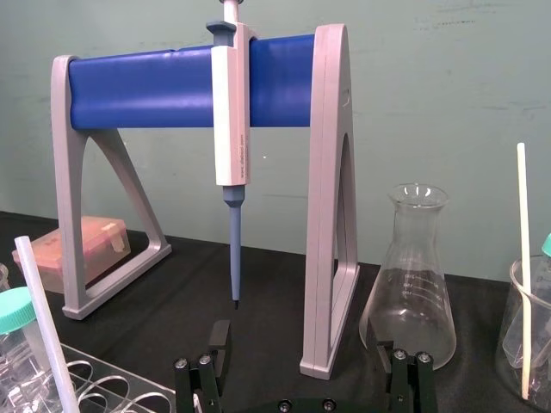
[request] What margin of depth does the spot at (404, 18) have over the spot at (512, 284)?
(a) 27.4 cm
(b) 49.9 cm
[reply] (a)
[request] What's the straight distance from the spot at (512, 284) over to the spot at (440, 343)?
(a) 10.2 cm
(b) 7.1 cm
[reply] (b)
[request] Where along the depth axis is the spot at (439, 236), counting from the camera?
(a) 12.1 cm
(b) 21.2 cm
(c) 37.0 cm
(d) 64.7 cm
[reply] (d)
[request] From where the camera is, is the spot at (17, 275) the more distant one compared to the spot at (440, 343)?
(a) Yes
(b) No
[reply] (a)
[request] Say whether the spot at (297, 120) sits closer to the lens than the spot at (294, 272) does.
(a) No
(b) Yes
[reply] (b)
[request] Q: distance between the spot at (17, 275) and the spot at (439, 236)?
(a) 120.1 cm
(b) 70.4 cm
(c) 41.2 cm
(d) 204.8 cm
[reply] (b)
